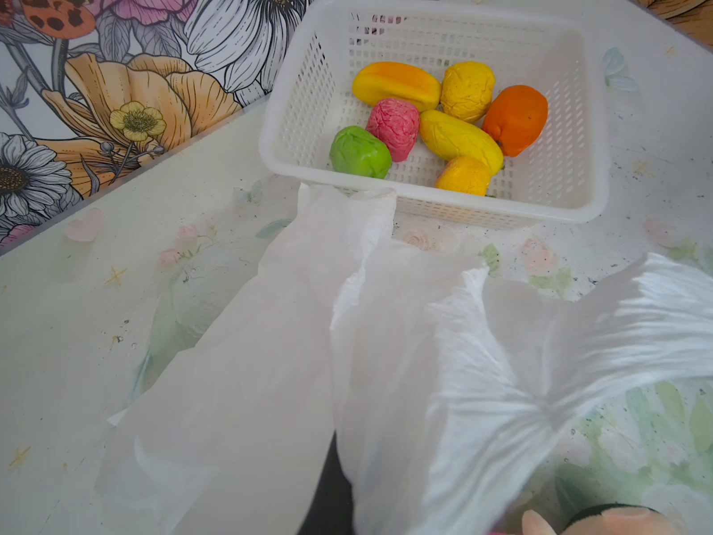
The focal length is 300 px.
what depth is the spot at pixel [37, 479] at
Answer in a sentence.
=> The camera depth at the spot at pixel [37, 479] is 13 inches.
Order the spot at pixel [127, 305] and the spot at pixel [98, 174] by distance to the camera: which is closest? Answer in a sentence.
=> Between the spot at pixel [127, 305] and the spot at pixel [98, 174], the one that comes first in depth is the spot at pixel [127, 305].
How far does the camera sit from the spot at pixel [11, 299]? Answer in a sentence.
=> From the viewpoint of this photo, the spot at pixel [11, 299] is 15 inches away.
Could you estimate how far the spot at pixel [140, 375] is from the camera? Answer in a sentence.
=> The camera depth at the spot at pixel [140, 375] is 14 inches.
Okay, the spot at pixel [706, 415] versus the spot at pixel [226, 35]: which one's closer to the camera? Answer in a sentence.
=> Comparing how far the spot at pixel [706, 415] and the spot at pixel [226, 35] are from the camera, the nearer is the spot at pixel [706, 415].
